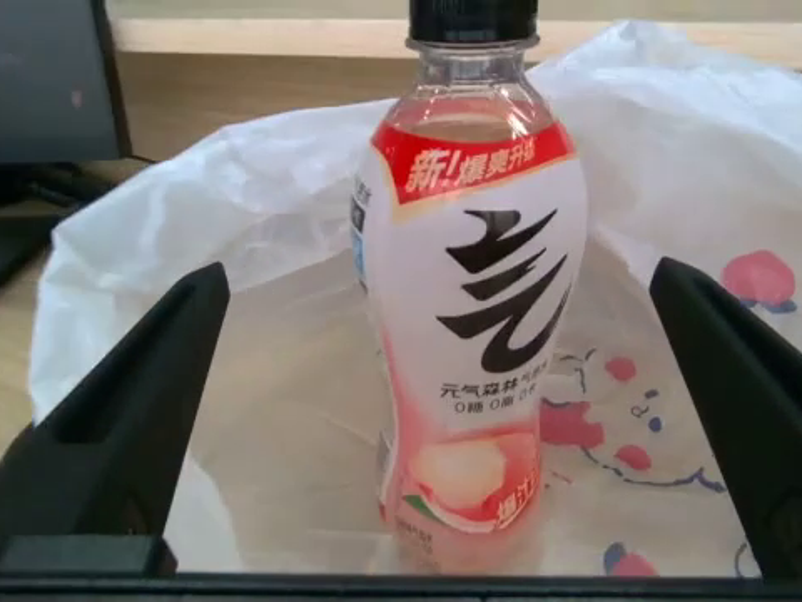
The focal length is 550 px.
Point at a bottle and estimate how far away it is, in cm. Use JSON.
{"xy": [466, 199], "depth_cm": 12.2}
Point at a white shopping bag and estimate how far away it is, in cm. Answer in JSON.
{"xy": [764, 169], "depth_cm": 16.4}
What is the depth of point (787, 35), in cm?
23.8
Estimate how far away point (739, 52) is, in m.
0.248
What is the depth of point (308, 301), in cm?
25.0
